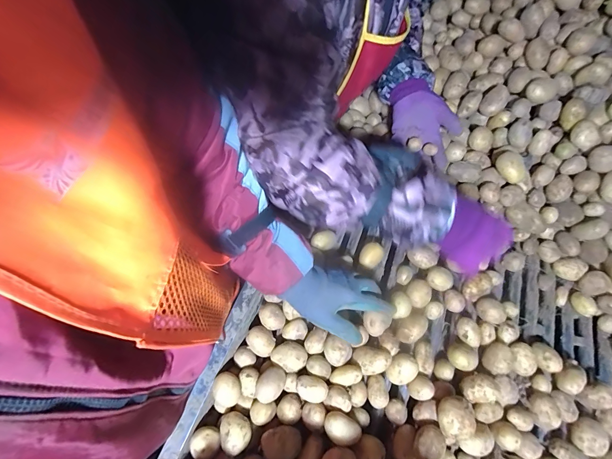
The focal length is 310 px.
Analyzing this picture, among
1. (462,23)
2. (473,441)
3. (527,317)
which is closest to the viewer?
(473,441)

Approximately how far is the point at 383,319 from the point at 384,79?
1.424 feet

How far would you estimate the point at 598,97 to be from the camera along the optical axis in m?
0.541

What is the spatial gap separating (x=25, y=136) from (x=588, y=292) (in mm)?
733

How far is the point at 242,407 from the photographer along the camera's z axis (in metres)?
0.446

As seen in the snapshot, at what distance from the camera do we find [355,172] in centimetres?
36.3

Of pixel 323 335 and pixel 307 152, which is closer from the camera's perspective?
pixel 307 152

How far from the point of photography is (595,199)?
1.735 feet

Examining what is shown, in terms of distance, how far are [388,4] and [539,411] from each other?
2.008 ft

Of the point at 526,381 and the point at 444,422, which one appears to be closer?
the point at 444,422

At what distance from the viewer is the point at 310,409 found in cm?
42.9

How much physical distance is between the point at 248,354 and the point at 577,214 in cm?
63.8

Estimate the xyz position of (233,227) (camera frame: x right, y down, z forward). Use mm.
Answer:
(-88, -2, 393)

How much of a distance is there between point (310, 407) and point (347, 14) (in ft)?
1.692

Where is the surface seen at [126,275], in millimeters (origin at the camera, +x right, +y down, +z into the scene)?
(-113, 29, 204)

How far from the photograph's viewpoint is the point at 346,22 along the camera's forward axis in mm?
395

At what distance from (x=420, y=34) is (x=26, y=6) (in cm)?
63.9

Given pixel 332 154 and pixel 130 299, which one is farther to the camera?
pixel 332 154

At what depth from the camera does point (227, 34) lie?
1.013ft

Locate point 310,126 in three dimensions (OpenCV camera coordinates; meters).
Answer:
(0.007, -0.113, 0.349)

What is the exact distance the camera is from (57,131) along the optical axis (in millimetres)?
152

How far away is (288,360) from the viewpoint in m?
0.470

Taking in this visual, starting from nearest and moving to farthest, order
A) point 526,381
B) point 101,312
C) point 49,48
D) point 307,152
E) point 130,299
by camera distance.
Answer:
point 49,48, point 101,312, point 130,299, point 307,152, point 526,381
